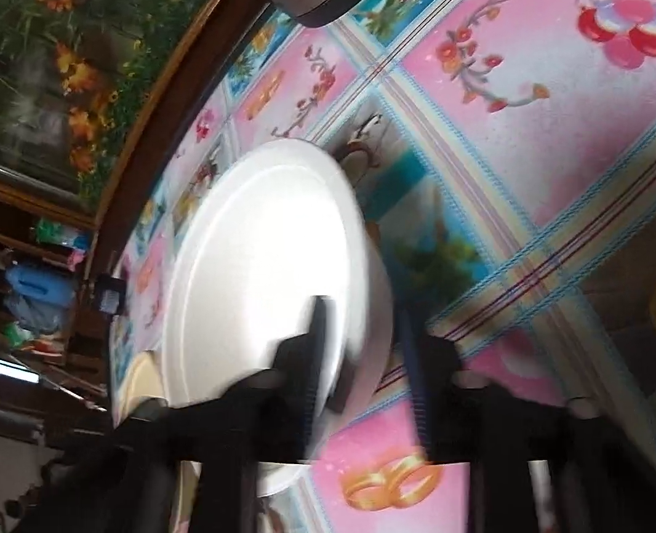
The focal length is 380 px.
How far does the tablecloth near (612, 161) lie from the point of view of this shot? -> 9.5 centimetres
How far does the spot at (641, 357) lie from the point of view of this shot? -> 8.0 centimetres
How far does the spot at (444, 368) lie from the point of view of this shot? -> 8.5 centimetres
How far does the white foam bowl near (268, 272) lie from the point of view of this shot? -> 19.9 centimetres
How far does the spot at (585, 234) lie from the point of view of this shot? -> 10.0 centimetres
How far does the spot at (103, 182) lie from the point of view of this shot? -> 118.0 centimetres
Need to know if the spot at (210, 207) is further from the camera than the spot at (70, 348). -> no
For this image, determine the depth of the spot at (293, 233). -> 17.9 centimetres
